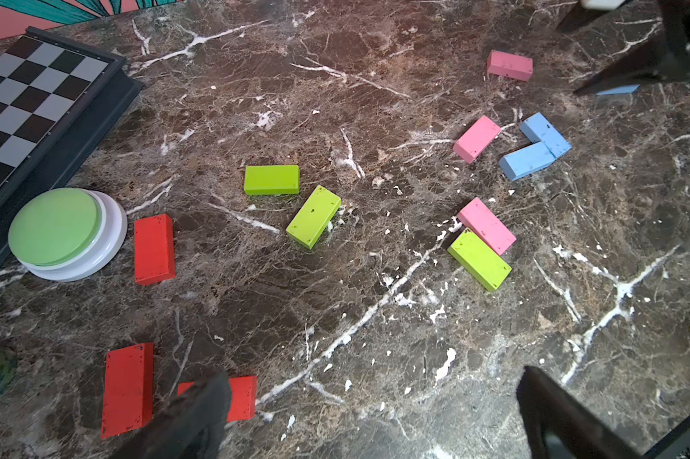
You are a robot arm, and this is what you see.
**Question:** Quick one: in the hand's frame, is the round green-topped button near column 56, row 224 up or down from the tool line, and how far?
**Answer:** 43mm down

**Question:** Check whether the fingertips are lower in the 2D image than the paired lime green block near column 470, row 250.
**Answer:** yes

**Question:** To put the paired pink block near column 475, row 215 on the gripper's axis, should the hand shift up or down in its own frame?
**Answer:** down

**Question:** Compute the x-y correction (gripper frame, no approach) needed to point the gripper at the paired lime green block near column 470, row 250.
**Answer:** 103mm right, 86mm down

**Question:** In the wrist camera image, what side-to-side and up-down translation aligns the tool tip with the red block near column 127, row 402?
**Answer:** 200mm left, 150mm down

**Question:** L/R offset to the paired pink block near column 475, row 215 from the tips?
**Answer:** 115mm right

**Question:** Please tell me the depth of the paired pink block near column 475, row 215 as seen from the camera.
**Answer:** around 331mm

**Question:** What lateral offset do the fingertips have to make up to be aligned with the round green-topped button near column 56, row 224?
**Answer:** 290mm left

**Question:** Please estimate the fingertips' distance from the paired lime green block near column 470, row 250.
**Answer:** around 242mm

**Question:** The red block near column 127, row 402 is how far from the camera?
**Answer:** around 242mm

